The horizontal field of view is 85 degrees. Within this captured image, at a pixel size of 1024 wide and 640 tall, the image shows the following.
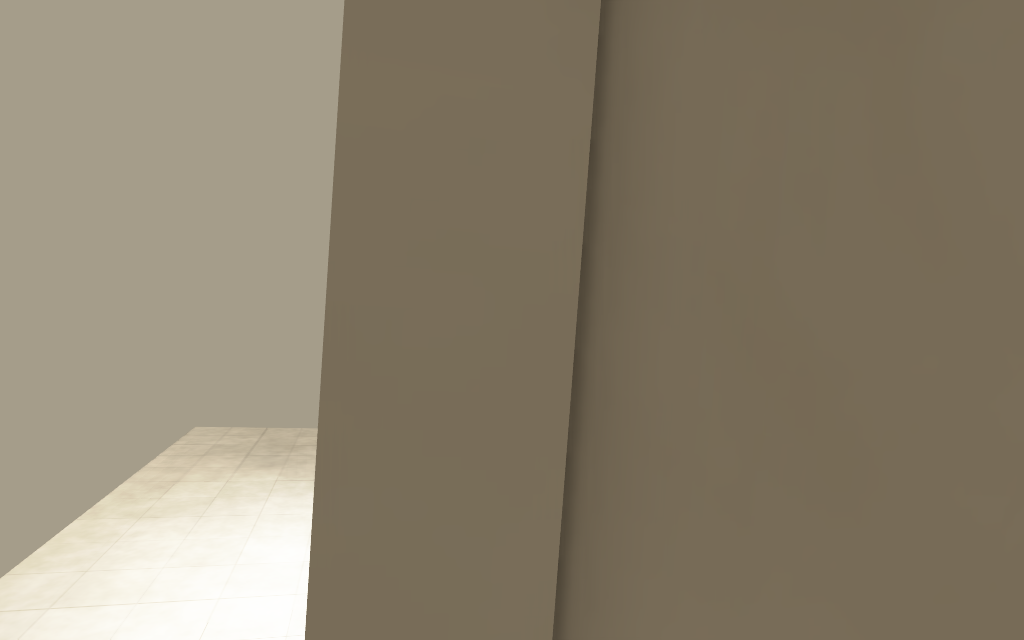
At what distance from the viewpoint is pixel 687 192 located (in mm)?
217

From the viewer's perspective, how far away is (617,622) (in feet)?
0.716

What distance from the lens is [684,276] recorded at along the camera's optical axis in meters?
0.218

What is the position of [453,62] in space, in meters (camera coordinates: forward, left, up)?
(0.172, 0.018, 0.080)

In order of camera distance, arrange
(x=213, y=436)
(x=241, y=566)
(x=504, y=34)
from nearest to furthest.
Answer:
(x=504, y=34) < (x=241, y=566) < (x=213, y=436)

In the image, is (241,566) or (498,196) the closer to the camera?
(498,196)

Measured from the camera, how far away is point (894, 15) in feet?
0.779

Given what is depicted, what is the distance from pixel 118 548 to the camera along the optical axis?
2.667m

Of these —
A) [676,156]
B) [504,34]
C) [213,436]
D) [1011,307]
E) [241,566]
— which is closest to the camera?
[504,34]

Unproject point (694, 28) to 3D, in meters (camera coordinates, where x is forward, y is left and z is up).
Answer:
(0.214, -0.070, 0.112)

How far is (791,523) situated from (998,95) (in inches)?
8.48

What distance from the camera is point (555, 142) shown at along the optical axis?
18.2cm

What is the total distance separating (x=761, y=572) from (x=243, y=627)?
2.446 metres

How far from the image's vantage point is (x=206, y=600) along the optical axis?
228.7cm

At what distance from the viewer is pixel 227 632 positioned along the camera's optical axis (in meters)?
2.088

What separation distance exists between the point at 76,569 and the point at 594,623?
3.122 m

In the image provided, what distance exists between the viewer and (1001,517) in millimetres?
267

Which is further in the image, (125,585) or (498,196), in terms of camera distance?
(125,585)

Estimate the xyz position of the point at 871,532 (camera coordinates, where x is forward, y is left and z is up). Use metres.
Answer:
(0.248, -0.160, -0.094)

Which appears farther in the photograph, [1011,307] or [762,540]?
[1011,307]

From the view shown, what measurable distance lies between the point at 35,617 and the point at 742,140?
9.538 ft

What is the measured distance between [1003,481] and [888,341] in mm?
99

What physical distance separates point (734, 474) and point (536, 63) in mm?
175
